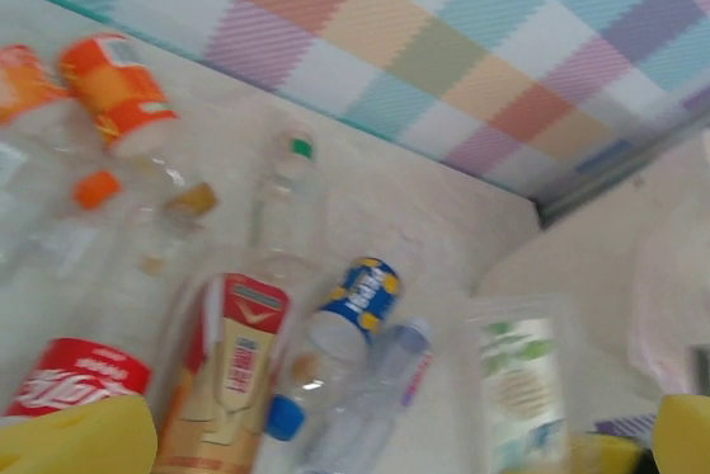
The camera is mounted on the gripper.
<question>How far laterally do the gripper fingers have to travel to be aligned with the red-labelled bottle @ x=76, y=379 (centimeters)? Leave out the unit. Use signs: + is right.</question>
<answer>-17.5</answer>
<question>Lateral shift needed to align the end effector with the green cap @ x=302, y=148 (centimeters)? Leave out the unit. Use signs: + is right.</question>
<answer>-9.1</answer>
<question>please estimate depth for the green cap @ x=302, y=148
Report lengths in centimeters. Leave out the unit.</question>
<answer>47.5</answer>
<question>Would moving the gripper 8 centimetres in its pointing direction leave it still before the red-labelled bottle @ x=76, y=379? True or false?</question>
<answer>True.</answer>
